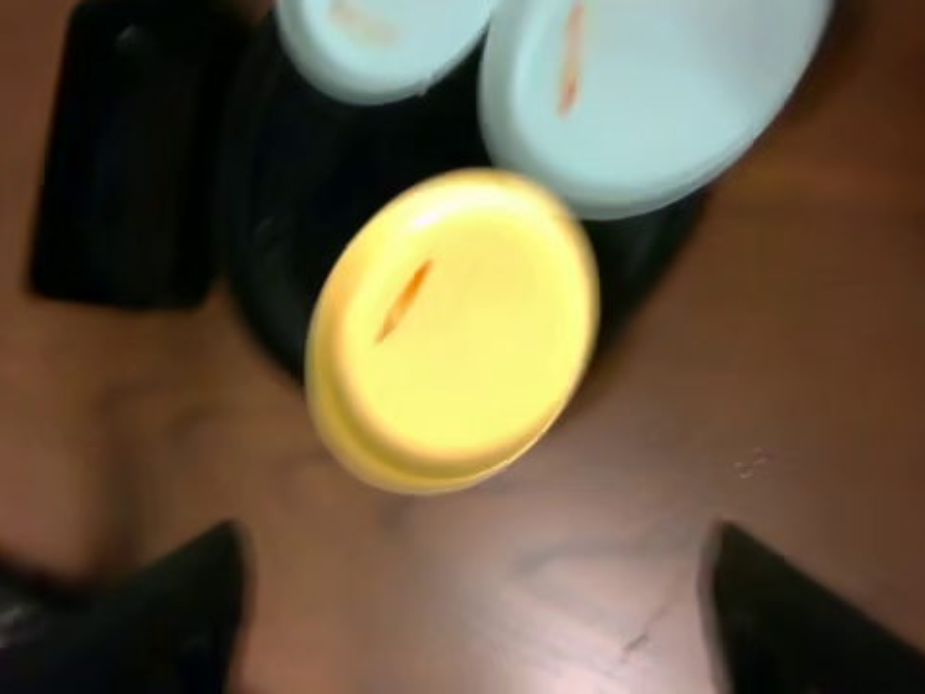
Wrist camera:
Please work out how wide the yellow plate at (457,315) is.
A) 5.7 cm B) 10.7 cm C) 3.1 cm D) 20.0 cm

D

